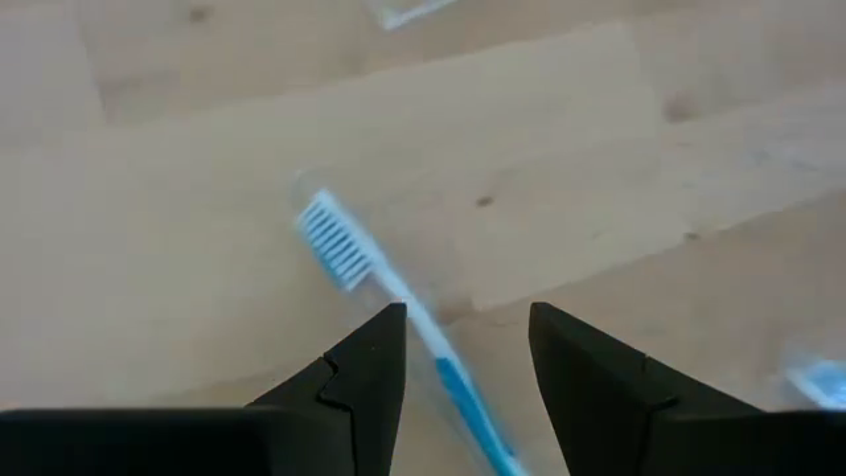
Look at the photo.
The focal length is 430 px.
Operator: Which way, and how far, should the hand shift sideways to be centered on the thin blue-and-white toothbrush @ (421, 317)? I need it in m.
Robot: left by 0.012m
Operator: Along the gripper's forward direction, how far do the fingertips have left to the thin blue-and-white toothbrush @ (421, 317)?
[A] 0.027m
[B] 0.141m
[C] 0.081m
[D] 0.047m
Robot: [A] 0.027m
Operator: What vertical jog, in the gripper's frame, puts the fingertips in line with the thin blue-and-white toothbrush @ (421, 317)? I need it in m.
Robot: down by 0.016m
